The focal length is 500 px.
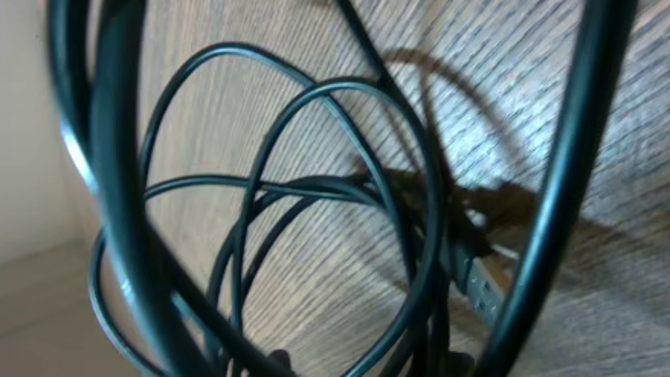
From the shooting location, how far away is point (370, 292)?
0.573ft

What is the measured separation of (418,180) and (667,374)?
0.236 feet

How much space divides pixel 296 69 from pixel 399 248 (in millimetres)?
67

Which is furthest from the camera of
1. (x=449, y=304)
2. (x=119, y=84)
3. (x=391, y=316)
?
(x=391, y=316)

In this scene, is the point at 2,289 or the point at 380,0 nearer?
the point at 380,0

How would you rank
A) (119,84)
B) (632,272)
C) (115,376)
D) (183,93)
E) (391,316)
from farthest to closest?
(115,376) → (183,93) → (391,316) → (632,272) → (119,84)

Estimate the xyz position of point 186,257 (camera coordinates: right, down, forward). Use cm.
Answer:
(-10.2, 4.8, 35.2)

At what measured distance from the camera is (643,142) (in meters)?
0.084

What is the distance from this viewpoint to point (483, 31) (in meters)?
0.103

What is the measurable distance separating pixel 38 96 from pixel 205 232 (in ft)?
1.323

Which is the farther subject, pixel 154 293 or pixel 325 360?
pixel 325 360

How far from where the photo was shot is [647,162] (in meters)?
0.084

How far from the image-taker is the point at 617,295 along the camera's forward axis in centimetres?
9.7

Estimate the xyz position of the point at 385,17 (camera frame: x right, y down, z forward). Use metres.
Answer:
(0.013, -0.044, 0.126)

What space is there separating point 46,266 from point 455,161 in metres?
0.924

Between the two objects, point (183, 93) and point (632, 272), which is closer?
point (632, 272)

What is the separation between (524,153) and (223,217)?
0.631ft

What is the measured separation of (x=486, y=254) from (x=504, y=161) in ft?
0.074

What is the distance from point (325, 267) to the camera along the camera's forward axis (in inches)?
7.68

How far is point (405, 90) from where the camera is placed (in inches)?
5.05

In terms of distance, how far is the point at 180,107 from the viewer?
267 mm

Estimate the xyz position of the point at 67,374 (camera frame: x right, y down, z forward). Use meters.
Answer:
(-0.426, 0.299, 0.820)

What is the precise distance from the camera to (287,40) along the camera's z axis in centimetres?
16.5
